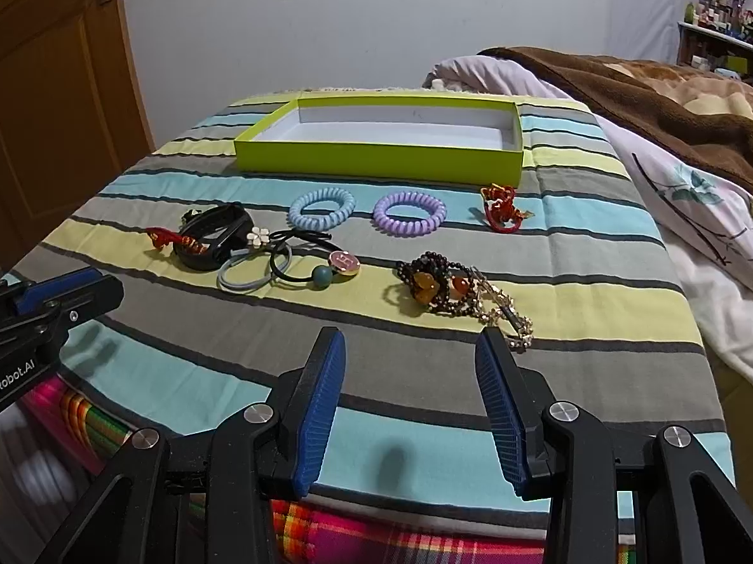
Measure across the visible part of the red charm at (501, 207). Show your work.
Actual size ≈ 3.9 cm
Opposite edges: (487, 187), (518, 229)
Size in pixels = √((518 - 487)² + (229 - 187)²) = 52 px
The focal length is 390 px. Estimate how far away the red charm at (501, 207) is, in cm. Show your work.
Depth = focal length · actual size / size in pixels = 390 · 3.9 / 52 = 29.2 cm
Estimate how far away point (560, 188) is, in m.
0.316
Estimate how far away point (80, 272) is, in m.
0.164
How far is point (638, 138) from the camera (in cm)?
51.9
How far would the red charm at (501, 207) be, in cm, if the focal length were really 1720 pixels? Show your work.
Depth = focal length · actual size / size in pixels = 1720 · 3.9 / 52 = 129.0 cm
